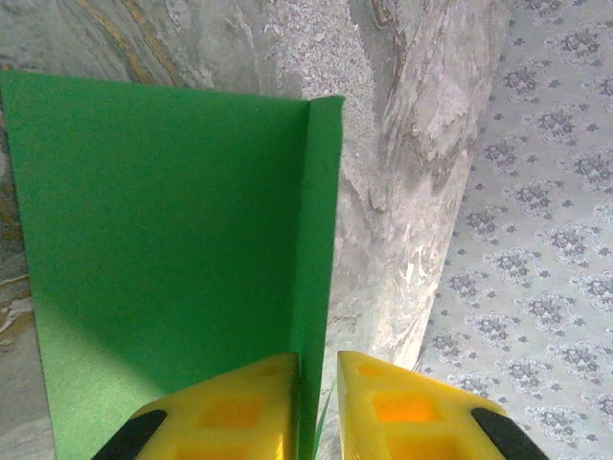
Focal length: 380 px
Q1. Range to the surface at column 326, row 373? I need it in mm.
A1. Looks like 241 millimetres.

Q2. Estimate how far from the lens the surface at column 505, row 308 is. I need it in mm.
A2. I'd estimate 634 millimetres.

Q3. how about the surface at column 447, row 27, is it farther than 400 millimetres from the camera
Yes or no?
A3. No

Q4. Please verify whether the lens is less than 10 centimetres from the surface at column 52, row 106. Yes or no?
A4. Yes

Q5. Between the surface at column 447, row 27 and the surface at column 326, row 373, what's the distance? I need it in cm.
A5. Approximately 25.5 centimetres.

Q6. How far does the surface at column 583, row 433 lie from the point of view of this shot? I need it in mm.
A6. Roughly 597 millimetres.

